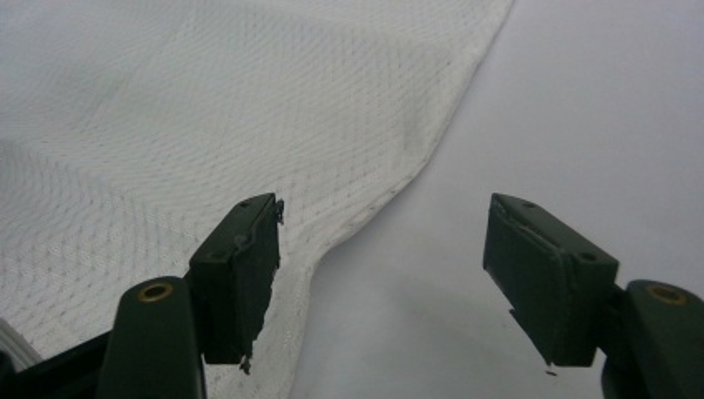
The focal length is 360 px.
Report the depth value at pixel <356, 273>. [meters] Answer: It's about 0.152 m away.
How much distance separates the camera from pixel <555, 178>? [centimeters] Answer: 16.8 cm from the camera.
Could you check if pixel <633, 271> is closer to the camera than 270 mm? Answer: Yes.
